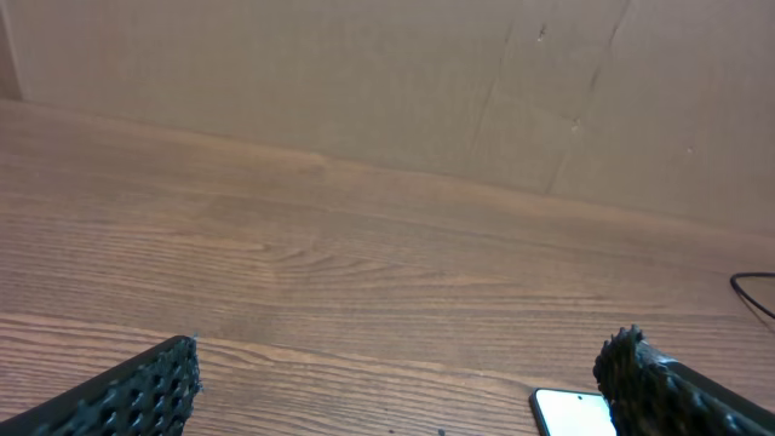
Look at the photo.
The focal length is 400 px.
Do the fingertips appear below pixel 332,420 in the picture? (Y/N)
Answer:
N.
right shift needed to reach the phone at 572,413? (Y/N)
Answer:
Y
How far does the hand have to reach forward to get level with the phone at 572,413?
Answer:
The phone at 572,413 is 0.123 m ahead.
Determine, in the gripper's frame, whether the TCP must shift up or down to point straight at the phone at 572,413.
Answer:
You'd move down.
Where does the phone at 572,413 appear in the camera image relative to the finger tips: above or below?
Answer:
In the camera image, the phone at 572,413 is below the finger tips.
